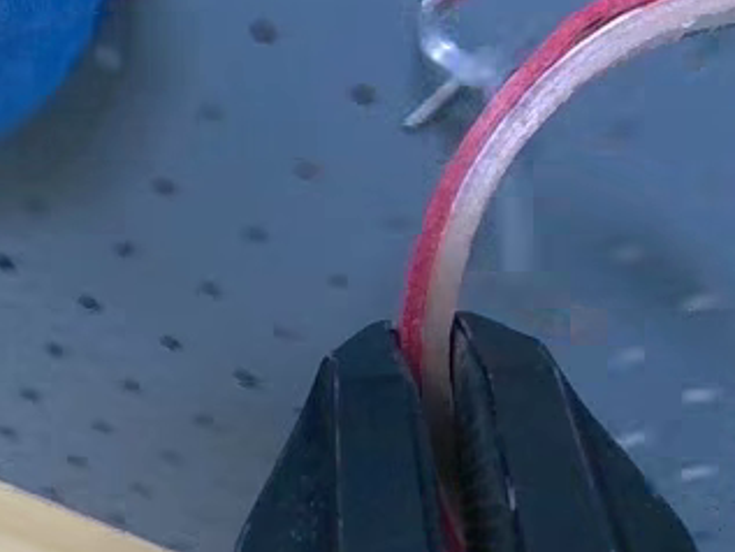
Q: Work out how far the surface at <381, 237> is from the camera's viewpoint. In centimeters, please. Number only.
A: 20.9
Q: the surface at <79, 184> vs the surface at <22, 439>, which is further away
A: surface at <22, 439>
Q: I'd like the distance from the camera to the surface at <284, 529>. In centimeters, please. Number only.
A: 7.0
